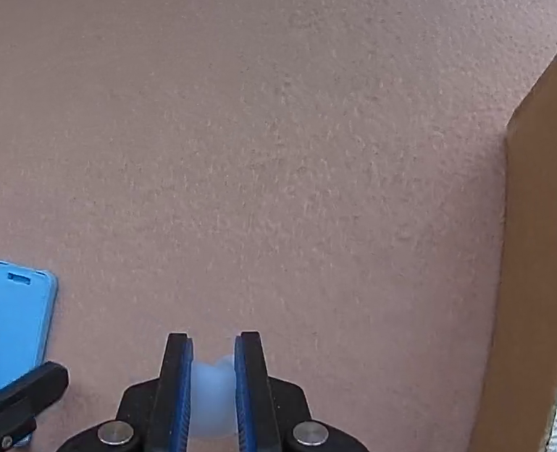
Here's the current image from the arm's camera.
Which is further off, the spot at pixel 198,213 or the spot at pixel 173,396?
A) the spot at pixel 173,396
B) the spot at pixel 198,213
B) the spot at pixel 198,213
What's the depth to the spot at pixel 334,226?
A) 7 inches
B) 11 inches
A) 7 inches
If I'm looking through this camera, how far away is the spot at pixel 260,147?
A) 7 inches
B) 2 inches
C) 4 inches
A) 7 inches
Which one's nearer, the spot at pixel 423,66 or the spot at pixel 524,310?
A) the spot at pixel 524,310
B) the spot at pixel 423,66
A) the spot at pixel 524,310
Kindly provide the distance between the spot at pixel 173,396 and the spot at pixel 423,66.
A) 7 inches
B) 4 inches
A) 7 inches
How far away from the viewer does the spot at pixel 30,11 sit?
A) 8 inches
B) 6 inches
A) 8 inches
What's the as-the-crow-flies distance from the spot at pixel 30,11 to the spot at pixel 334,226?
A) 8 inches
B) 6 inches
C) 4 inches
A) 8 inches
